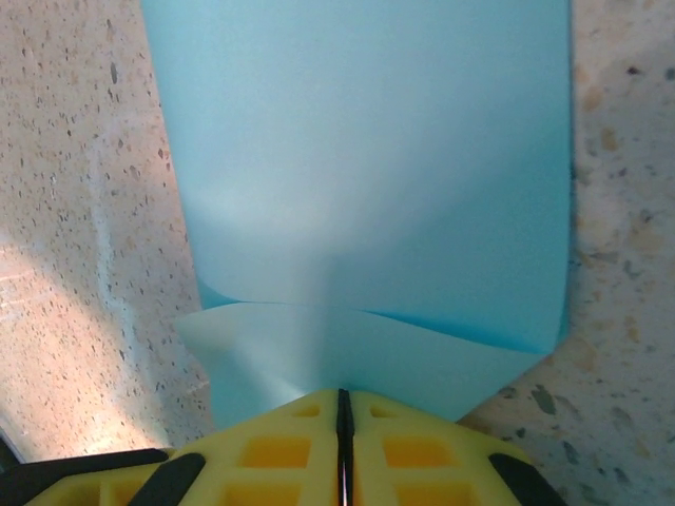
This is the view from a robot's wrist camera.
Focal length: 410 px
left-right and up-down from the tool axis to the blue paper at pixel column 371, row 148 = right by 0.004 meters, up by 0.057 meters
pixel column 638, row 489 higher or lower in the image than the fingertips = lower
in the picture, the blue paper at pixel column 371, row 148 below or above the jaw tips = above
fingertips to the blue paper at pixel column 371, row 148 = 0.058 meters
